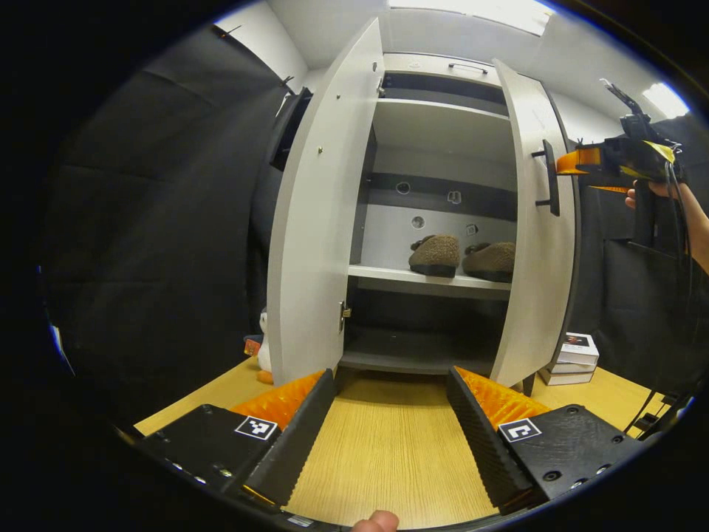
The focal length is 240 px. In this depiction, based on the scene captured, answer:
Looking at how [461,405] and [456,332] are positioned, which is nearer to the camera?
[461,405]

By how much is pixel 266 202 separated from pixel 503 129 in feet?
2.85

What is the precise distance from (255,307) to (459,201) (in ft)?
2.83

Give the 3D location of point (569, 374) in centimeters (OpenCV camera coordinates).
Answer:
(56.9, 34.7, 37.4)

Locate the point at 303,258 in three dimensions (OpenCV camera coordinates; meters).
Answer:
(-0.052, -0.008, 0.237)

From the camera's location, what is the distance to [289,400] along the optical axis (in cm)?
10.3

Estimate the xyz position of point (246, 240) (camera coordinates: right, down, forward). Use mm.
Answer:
(-422, -110, 841)

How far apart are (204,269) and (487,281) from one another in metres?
0.80

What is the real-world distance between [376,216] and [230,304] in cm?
62.3

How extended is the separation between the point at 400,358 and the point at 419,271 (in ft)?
0.74

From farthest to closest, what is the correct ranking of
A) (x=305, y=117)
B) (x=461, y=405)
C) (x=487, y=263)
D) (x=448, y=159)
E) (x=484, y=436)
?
(x=448, y=159), (x=487, y=263), (x=305, y=117), (x=461, y=405), (x=484, y=436)

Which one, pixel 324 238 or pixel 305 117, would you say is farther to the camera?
pixel 324 238

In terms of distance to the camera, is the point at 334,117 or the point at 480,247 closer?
the point at 334,117

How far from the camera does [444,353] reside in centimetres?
50.4

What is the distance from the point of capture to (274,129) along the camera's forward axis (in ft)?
2.94

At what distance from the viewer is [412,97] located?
0.49 metres

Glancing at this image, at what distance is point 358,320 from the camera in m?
0.71

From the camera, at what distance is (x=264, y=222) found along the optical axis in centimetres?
89.2

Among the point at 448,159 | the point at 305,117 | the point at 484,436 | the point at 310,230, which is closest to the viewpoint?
the point at 484,436

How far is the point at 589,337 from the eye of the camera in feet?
1.46

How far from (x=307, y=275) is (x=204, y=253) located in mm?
616

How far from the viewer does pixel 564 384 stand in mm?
381

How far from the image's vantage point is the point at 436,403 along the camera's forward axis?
0.45 meters
